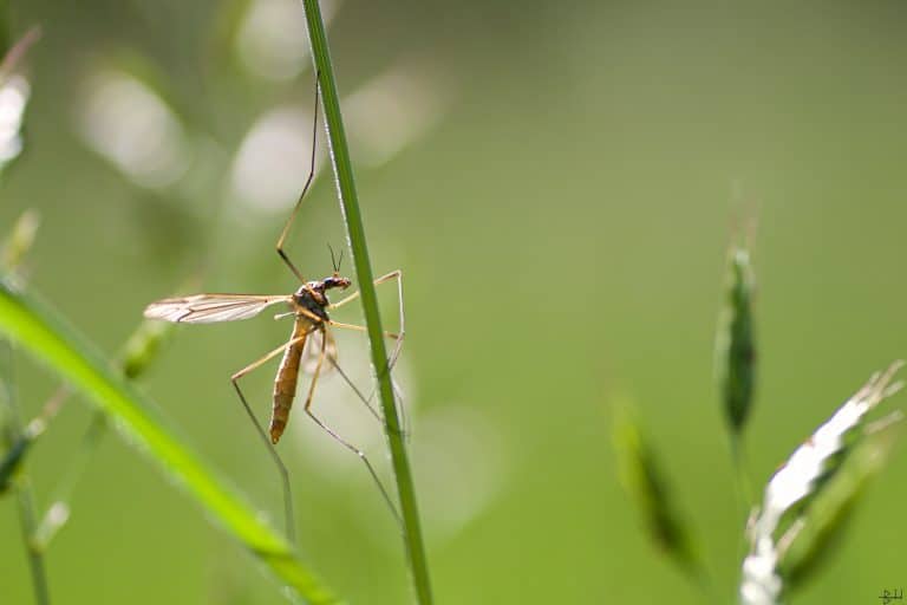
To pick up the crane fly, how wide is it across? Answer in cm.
2.5 centimeters.
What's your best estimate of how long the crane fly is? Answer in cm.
4.5 centimeters.
